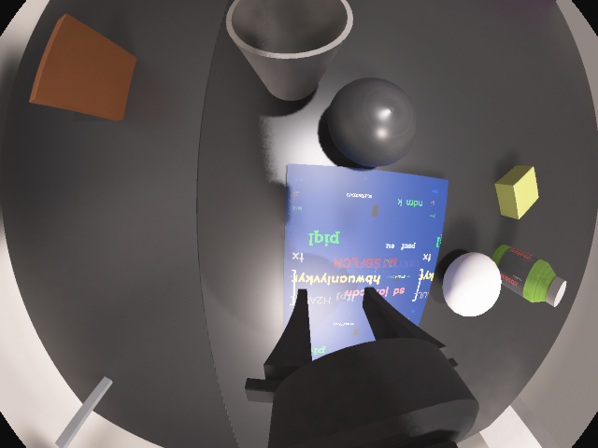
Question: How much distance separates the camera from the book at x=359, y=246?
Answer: 0.18 m

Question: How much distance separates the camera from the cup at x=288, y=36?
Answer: 0.13 m

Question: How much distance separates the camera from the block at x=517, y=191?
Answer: 0.15 m

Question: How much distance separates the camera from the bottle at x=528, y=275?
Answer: 0.14 m

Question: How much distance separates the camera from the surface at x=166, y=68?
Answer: 0.90 m

